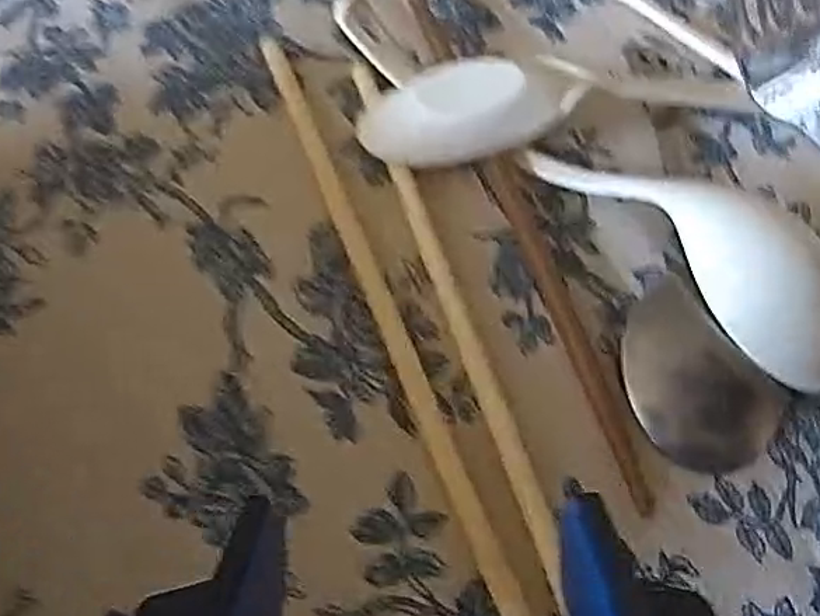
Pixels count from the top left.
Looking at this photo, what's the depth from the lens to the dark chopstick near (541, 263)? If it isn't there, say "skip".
21.0 centimeters

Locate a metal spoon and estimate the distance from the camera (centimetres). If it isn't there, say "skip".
(695, 389), 19.0 centimeters

